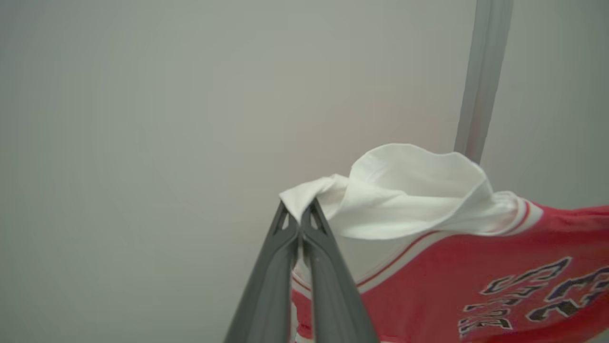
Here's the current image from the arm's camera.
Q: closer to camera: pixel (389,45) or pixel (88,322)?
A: pixel (389,45)
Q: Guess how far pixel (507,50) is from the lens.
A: 34.5cm
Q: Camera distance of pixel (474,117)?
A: 38.1cm
